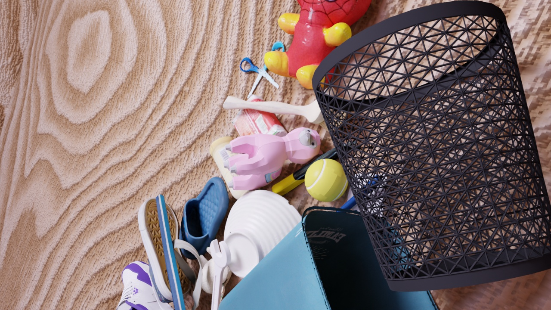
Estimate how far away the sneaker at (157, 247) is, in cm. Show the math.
Opposite edges: (145, 201), (171, 301)
Physical size across the view: about 22.2 cm
Apparent size = sqrt((171 - 145)^2 + (301 - 201)^2) = 103 px
Focal length: about 390 px
Depth = focal length * physical size / apparent size = 390 * 22.2 / 103 = 84.1 cm
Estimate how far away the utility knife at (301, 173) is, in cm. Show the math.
Opposite edges: (272, 191), (336, 150)
Physical size across the view: about 12.4 cm
Apparent size = sqrt((336 - 272)^2 + (191 - 150)^2) = 76 px
Depth = focal length * physical size / apparent size = 390 * 12.4 / 76 = 63.6 cm
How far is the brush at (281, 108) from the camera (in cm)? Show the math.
Opposite edges: (224, 100), (324, 119)
Physical size across the view: about 17.0 cm
Apparent size = sqrt((324 - 224)^2 + (119 - 100)^2) = 102 px
Depth = focal length * physical size / apparent size = 390 * 17.0 / 102 = 65.0 cm
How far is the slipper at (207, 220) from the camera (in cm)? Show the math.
Opposite edges: (219, 177), (190, 243)
Physical size across the view: about 14.3 cm
Apparent size = sqrt((219 - 190)^2 + (243 - 177)^2) = 72 px
Depth = focal length * physical size / apparent size = 390 * 14.3 / 72 = 77.5 cm
